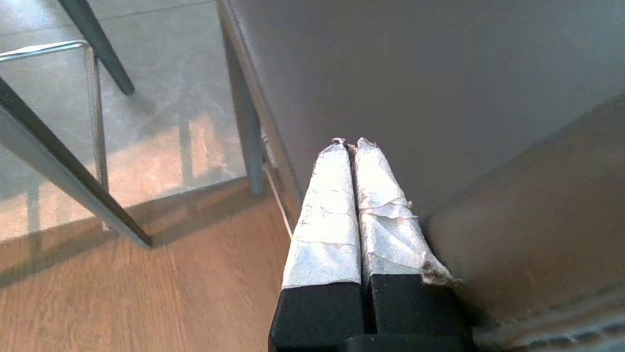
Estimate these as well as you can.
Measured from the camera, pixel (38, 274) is 76 cm away.
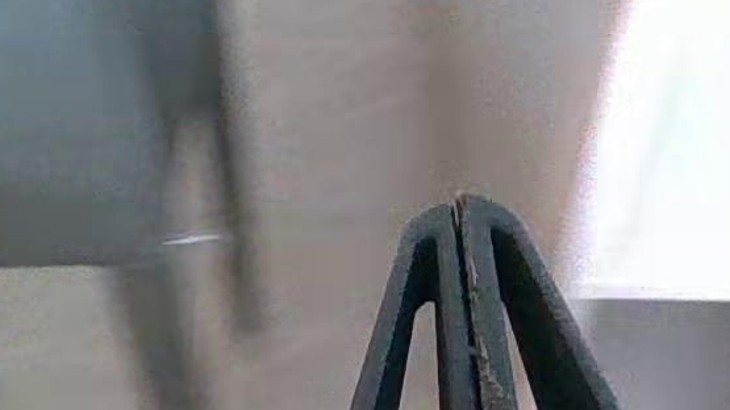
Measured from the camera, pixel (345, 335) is 119 cm away.
